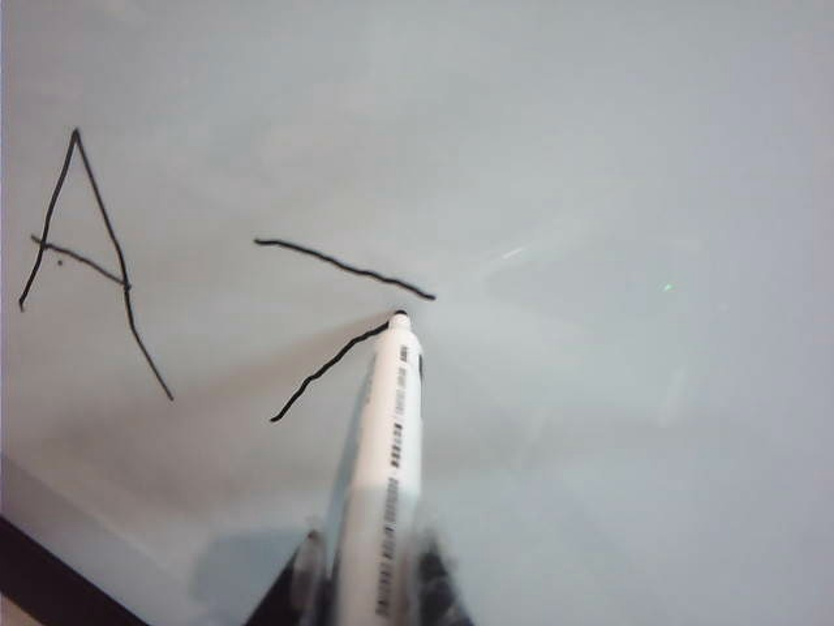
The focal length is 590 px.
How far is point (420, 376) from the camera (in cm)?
15.2
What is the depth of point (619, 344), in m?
0.166
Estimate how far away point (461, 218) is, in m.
0.170
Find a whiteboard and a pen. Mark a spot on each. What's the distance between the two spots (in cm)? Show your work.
Whiteboard: at (601, 176), depth ≈ 15.0 cm
Pen: at (383, 492), depth ≈ 10.8 cm
Difference in the image plane ≈ 8.5 cm
Depth difference = 15.0 - 10.8 = 4.2 cm
Straight-line distance = √(difference in the image plane² + depth difference²) = √(8.5² + 4.2²) = 9.5 cm
